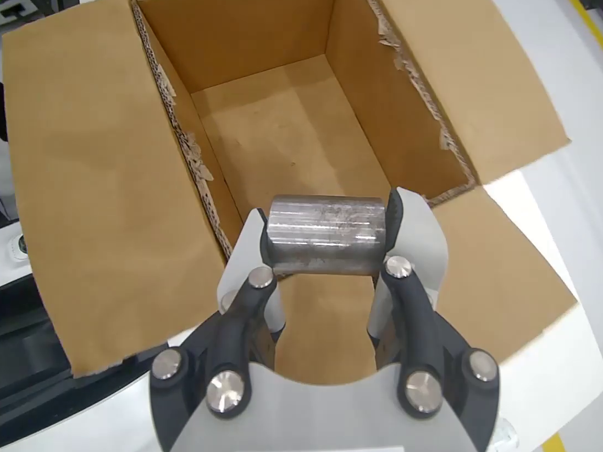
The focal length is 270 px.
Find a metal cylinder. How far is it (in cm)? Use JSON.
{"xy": [331, 235], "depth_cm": 10.7}
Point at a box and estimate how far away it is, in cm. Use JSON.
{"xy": [265, 58], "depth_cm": 37.4}
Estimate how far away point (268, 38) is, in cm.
34.2
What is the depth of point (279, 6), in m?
0.301
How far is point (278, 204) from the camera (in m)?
0.115
